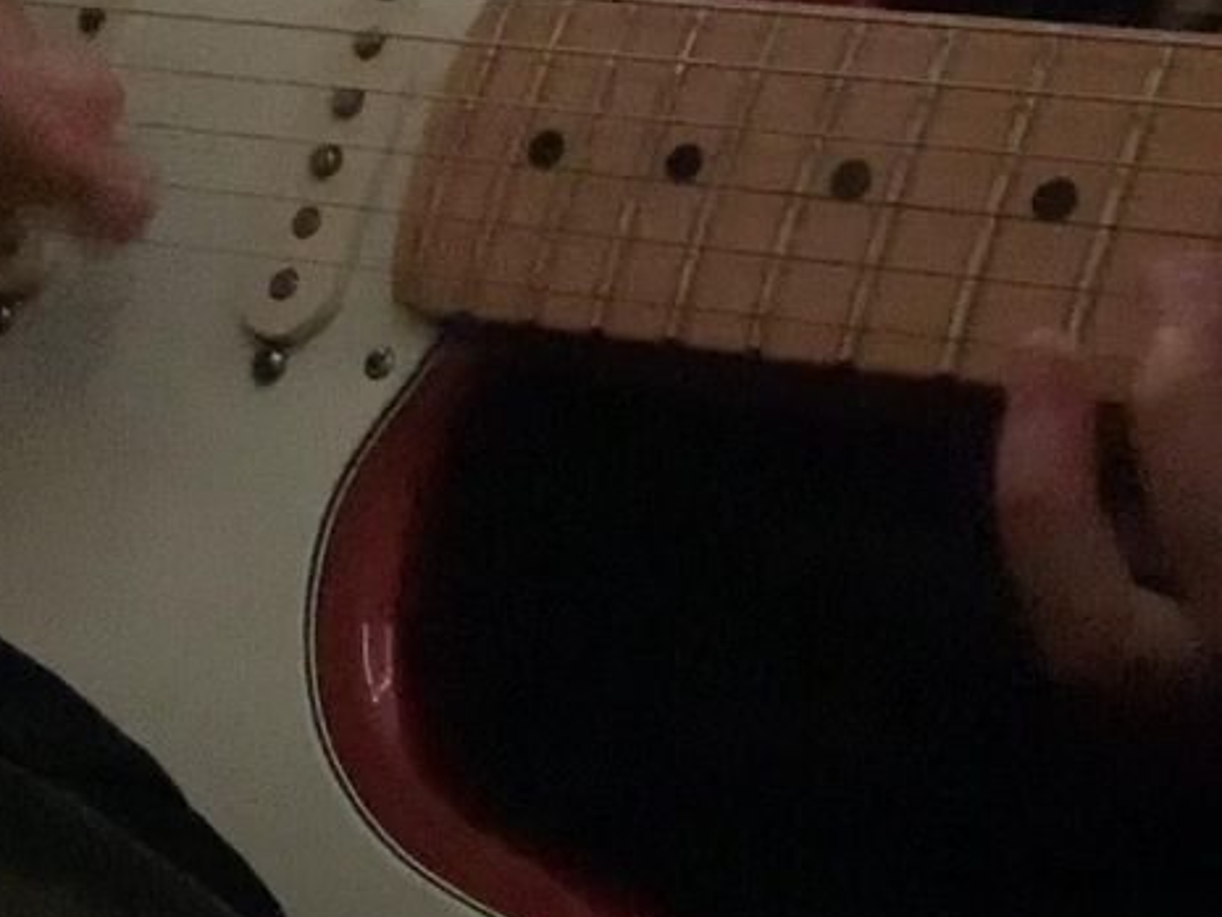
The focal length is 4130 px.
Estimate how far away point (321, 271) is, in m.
0.67
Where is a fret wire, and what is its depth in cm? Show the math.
Position in the image: (994, 214)
Edges: (944, 371), (1052, 40)
Apparent span = √((1052 − 944)² + (371 − 40)²) = 348 px
True span ≈ 5.0 cm
Distance = focal length × true span ÷ apparent span = 4130 × 5.0 ÷ 348 = 59.3 cm
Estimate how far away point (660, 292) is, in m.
0.63
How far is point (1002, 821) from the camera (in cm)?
63.1
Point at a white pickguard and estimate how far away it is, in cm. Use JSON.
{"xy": [166, 329], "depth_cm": 68.0}
